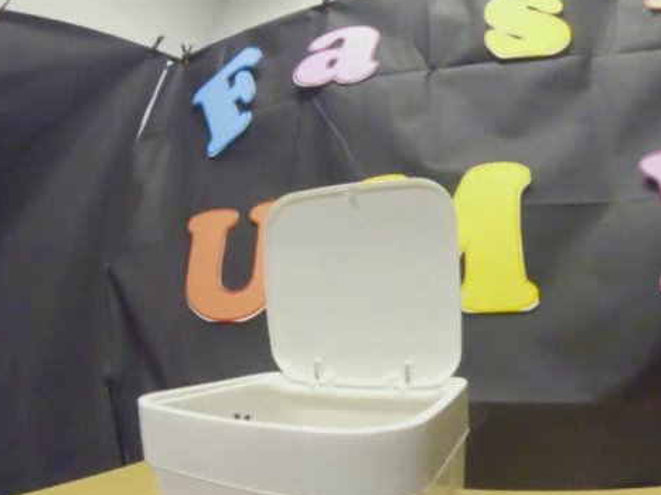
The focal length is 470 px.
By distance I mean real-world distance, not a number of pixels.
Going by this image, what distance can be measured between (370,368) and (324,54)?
38.07 inches

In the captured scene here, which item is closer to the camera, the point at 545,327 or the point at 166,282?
the point at 545,327

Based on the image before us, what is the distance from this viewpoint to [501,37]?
83.5 centimetres

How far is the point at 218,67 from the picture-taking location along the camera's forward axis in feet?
4.184

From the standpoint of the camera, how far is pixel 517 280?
0.698 meters

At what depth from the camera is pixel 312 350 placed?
1.386ft

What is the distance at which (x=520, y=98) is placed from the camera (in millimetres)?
784

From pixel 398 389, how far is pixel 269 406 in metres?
0.124

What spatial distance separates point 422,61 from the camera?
932mm

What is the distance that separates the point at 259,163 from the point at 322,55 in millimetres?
355

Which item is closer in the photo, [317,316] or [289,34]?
[317,316]

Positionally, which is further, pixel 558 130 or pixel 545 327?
pixel 558 130

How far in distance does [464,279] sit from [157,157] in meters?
0.987

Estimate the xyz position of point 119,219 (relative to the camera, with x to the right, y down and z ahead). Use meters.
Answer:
(-0.633, -0.117, 1.234)

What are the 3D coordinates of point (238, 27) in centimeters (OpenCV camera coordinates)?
(-39.8, -94.3, 148.6)

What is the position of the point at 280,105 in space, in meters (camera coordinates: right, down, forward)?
(-0.141, -0.409, 1.089)

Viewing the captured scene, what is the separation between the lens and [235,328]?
0.962m

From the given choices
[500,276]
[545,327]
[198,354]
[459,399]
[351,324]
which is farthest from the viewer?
[198,354]

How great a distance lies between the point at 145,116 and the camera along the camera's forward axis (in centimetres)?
136.1

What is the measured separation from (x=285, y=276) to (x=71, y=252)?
3.155ft

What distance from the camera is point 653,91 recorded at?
2.098 ft

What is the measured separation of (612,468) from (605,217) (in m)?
0.488

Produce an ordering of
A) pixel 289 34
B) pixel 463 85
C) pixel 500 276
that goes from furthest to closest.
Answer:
pixel 289 34
pixel 463 85
pixel 500 276
